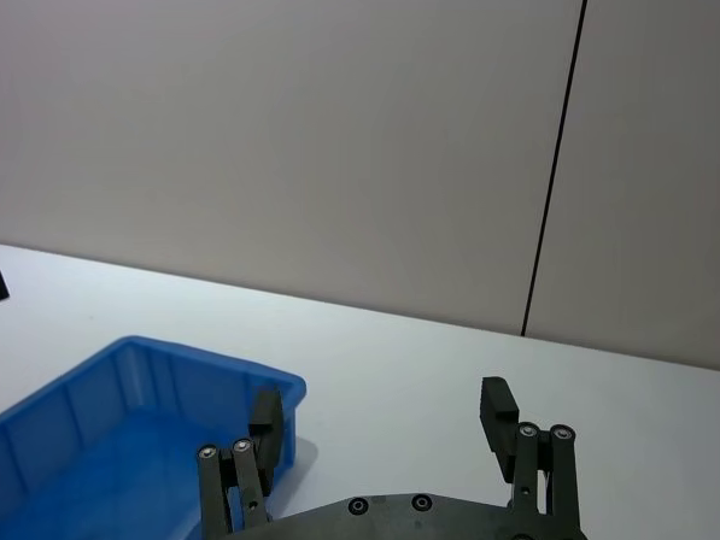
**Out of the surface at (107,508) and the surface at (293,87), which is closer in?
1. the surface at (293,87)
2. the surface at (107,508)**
2

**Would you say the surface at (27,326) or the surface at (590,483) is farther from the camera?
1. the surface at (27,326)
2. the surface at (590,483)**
1

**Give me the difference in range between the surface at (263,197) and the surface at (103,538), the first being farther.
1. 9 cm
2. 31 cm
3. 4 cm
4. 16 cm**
2

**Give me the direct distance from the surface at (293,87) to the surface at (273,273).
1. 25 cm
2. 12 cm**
1

